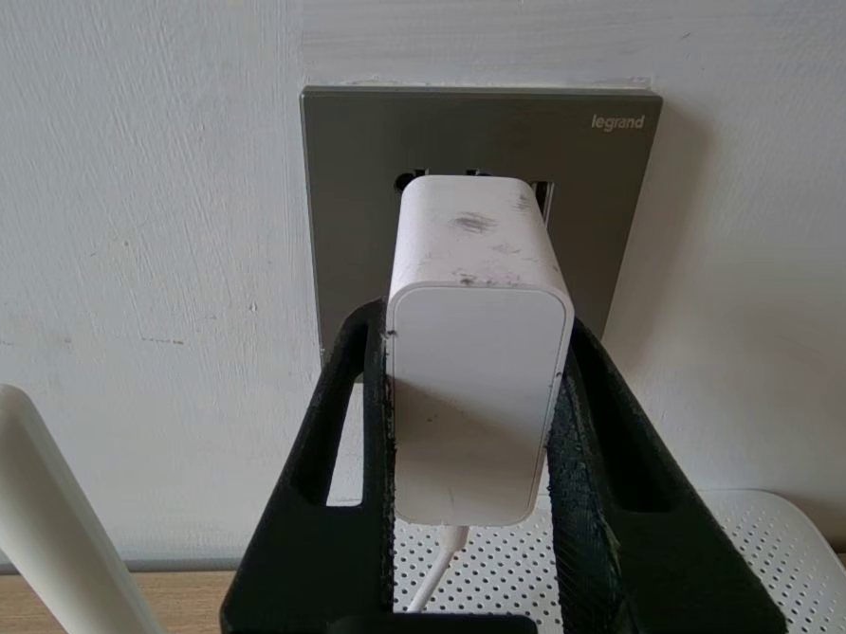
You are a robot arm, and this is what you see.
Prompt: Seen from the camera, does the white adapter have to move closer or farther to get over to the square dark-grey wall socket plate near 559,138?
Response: Farther

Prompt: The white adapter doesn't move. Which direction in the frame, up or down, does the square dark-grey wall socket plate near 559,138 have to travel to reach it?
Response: Down

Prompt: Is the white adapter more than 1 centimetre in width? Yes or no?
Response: Yes

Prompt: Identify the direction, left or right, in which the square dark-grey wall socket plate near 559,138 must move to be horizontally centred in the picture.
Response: Left

